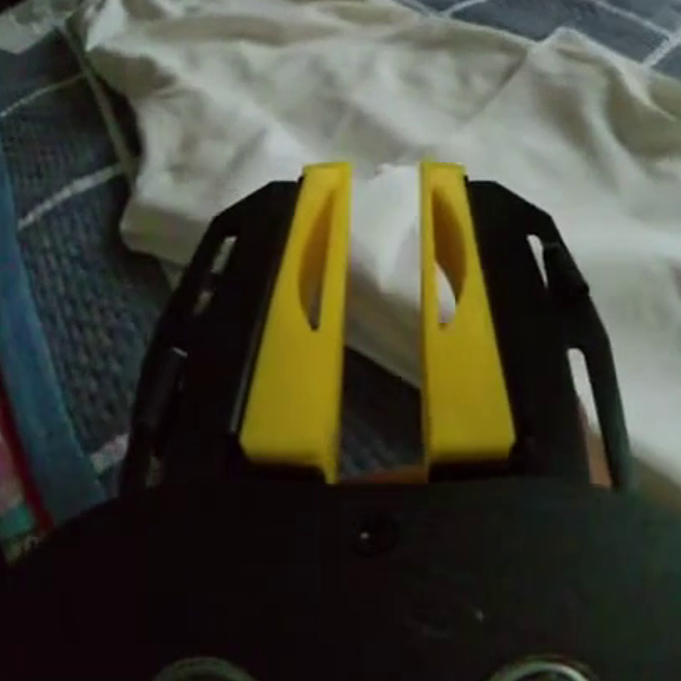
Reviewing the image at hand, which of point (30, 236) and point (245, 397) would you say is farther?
point (30, 236)

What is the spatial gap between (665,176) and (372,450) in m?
0.242

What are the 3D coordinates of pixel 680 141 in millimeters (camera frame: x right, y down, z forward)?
(230, -118, 241)

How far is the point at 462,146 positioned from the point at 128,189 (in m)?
0.234

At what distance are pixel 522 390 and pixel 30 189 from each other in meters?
0.386

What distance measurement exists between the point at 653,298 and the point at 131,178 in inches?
13.48

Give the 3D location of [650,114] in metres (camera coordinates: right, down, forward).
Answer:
(0.211, -0.139, 0.245)

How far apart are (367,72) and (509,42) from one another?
0.396 ft

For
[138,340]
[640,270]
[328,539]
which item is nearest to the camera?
[328,539]

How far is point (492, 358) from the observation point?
0.074 m

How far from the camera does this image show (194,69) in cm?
33.1

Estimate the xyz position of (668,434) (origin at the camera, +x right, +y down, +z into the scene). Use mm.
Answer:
(150, 56, 194)

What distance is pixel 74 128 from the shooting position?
0.345m

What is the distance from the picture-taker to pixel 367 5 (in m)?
0.346

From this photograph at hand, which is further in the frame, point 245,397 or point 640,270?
point 640,270

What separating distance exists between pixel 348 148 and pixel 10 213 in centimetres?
26.8

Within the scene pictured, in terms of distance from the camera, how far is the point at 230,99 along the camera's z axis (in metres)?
0.307

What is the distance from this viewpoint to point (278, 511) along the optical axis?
58 millimetres

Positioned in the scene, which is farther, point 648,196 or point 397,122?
point 397,122

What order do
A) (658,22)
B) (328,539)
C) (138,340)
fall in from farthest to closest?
(658,22) > (138,340) > (328,539)

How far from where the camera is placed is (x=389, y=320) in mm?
221

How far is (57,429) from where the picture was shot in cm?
24.4

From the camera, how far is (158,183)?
27.3cm
